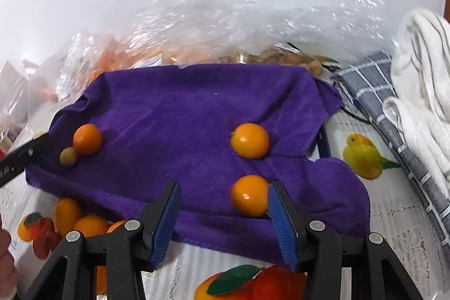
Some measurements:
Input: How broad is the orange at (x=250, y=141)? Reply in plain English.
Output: A grasp on the orange at (x=250, y=141) requires a jaw opening of about 3 cm.
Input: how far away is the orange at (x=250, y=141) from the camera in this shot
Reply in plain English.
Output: The orange at (x=250, y=141) is at a depth of 18 cm.
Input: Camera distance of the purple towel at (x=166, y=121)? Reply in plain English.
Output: The depth of the purple towel at (x=166, y=121) is 24 cm.
